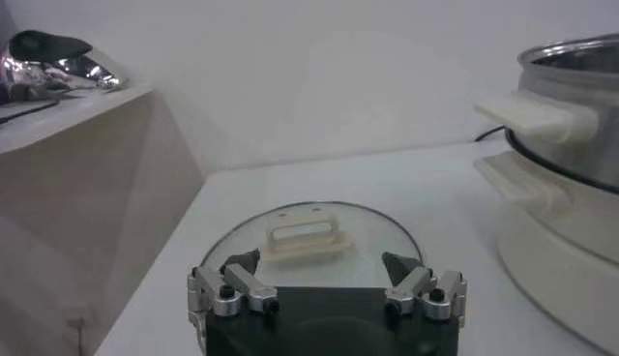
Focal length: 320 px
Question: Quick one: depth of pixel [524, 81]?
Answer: 27.3 cm

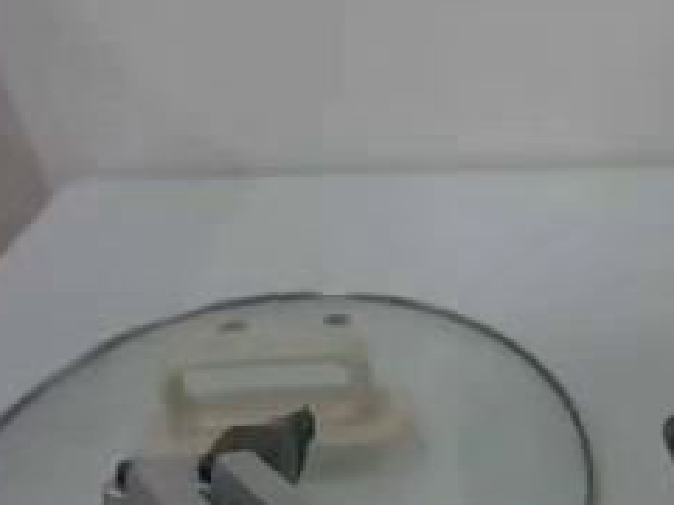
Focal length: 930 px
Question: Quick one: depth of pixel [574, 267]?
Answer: 55.1 cm

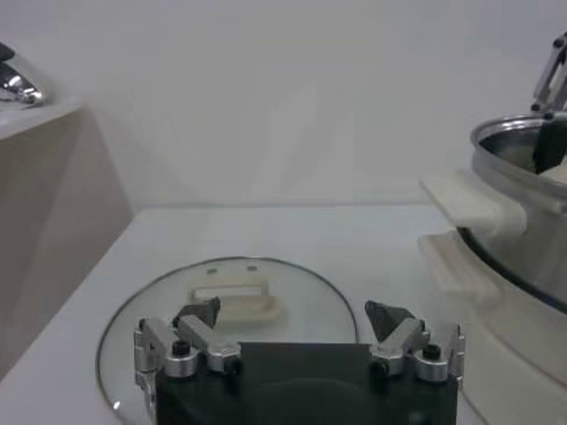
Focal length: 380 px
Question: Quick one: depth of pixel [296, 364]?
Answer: 14.9 cm

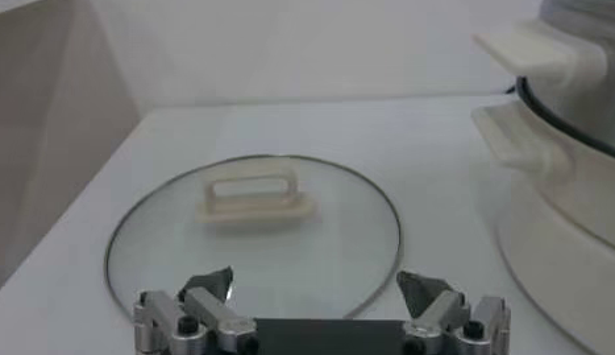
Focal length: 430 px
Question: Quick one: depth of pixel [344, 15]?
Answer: 62.8 cm

